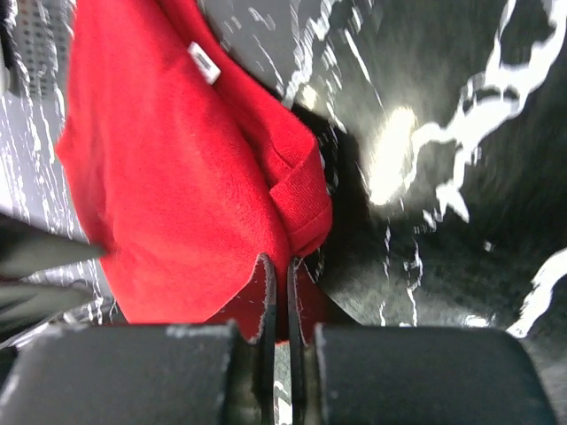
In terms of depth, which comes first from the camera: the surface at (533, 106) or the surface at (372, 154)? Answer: the surface at (533, 106)
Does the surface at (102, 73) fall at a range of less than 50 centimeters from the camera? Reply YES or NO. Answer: YES
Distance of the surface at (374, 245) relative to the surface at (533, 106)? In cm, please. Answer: about 7 centimeters
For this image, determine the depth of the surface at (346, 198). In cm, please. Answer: about 15 centimeters
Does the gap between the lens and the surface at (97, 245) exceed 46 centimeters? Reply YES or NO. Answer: NO
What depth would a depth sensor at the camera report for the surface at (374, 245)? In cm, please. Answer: about 14 centimeters
